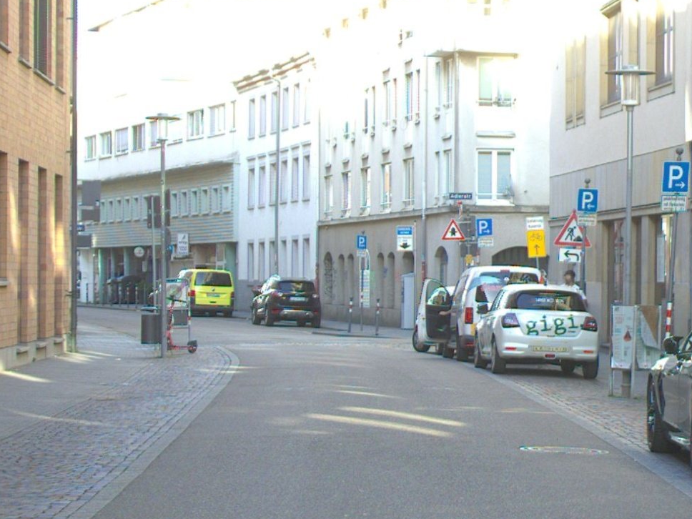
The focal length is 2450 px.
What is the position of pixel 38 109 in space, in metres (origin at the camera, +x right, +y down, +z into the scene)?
(-5.13, -2.49, 41.20)

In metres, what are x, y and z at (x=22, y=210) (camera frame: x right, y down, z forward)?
(-5.27, -0.79, 40.13)

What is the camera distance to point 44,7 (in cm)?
4301

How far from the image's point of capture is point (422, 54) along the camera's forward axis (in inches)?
3025

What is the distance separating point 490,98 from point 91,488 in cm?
5227

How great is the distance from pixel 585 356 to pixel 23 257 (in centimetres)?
927

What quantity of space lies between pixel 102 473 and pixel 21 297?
20098 millimetres

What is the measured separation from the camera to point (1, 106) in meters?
36.8

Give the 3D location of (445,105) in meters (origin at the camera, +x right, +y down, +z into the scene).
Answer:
(2.98, -4.55, 73.01)

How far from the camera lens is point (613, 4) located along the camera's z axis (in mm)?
52574

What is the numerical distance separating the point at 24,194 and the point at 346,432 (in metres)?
18.2

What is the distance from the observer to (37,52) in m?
40.7

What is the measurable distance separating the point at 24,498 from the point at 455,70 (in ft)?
184

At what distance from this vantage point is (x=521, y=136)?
228 ft

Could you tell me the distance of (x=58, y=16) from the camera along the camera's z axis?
145ft

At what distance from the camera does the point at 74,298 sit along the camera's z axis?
154 ft

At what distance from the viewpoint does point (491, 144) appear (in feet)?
227
